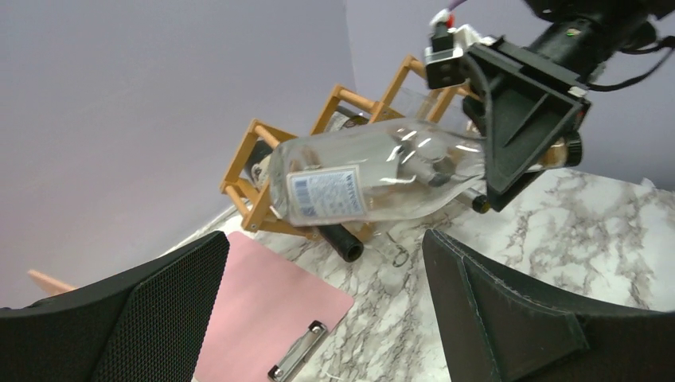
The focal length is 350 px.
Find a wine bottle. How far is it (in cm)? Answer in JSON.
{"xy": [380, 171], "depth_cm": 28.2}
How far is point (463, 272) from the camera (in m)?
0.10
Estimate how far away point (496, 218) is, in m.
0.60
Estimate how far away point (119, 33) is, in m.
0.52
